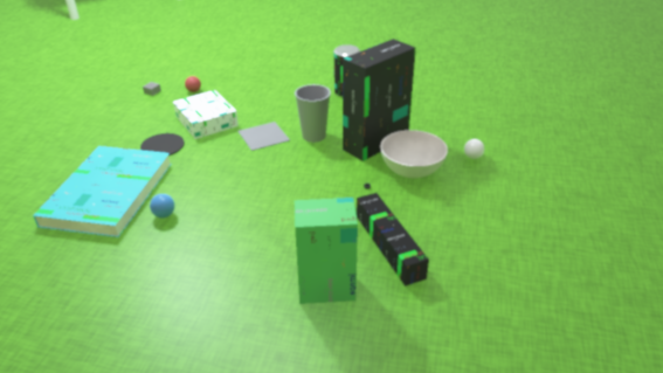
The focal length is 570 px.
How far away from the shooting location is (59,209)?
1.086m

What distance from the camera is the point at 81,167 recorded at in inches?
47.18

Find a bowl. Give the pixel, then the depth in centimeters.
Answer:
(413, 153), 126.0 centimeters

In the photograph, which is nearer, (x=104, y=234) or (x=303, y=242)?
(x=303, y=242)

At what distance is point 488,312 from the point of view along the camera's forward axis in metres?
0.913

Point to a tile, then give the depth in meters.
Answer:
[263,136], 1.342 meters

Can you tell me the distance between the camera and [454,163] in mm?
1250

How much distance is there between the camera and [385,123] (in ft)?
4.096

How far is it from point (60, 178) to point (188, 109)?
12.77 inches

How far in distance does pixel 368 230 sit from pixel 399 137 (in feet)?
0.929

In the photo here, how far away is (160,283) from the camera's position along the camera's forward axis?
3.184 feet

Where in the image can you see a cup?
[312,111]

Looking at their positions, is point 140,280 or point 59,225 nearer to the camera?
point 140,280

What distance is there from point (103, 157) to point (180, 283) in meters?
0.416

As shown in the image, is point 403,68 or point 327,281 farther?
point 403,68

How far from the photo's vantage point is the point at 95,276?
0.985 metres

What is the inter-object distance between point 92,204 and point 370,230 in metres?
0.531

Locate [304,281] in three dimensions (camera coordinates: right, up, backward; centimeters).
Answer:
(-4.2, -14.8, -90.0)

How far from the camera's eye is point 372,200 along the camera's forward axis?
107.0 cm

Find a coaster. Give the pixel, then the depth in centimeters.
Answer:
[163, 143], 131.8 centimeters

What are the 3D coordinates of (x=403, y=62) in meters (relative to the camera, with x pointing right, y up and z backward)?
(0.152, 0.259, -1.198)
